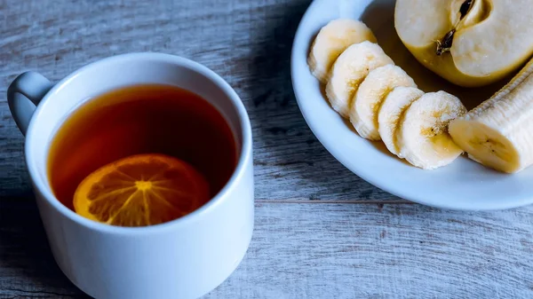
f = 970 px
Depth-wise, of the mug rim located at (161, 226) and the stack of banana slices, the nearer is the mug rim.
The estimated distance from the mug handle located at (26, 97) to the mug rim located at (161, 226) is 8.5 cm.
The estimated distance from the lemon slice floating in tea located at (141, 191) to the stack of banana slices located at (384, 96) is 13.1 cm.
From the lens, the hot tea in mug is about 38.7 cm away.
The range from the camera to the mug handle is 37.2 cm.
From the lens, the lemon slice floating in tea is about 36.7 cm away.
